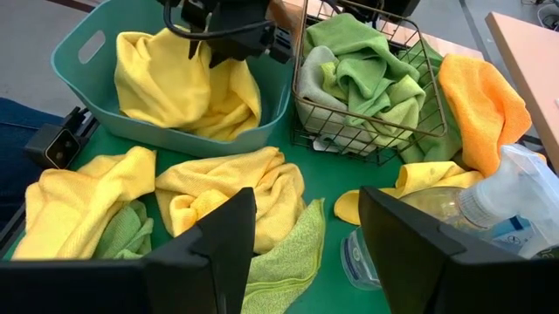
(1) how much distance between gripper fingers and the light green towel located at (435,148)
[cm] Roughly is fine. Reply in plain English.
Solution: Around 45 cm, I'd say.
(2) Q: in the gripper's own frame, how should the end effector translate to align with the teal basket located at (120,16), in cm? Roughly is fine. Reply in plain English.
Solution: 24 cm to the left and 10 cm up to line up with the teal basket.
(3) Q: lateral offset of the yellow towel located at (74,200) from the end effector's fingertips. [cm] Roughly is fine. Reply in plain English.
Solution: It comes to 25 cm to the left.
(4) How far does the hand need to go straight ahead to be even with the teal basket, in cm? Roughly is fine. Reply in plain English.
Solution: Roughly 36 cm.
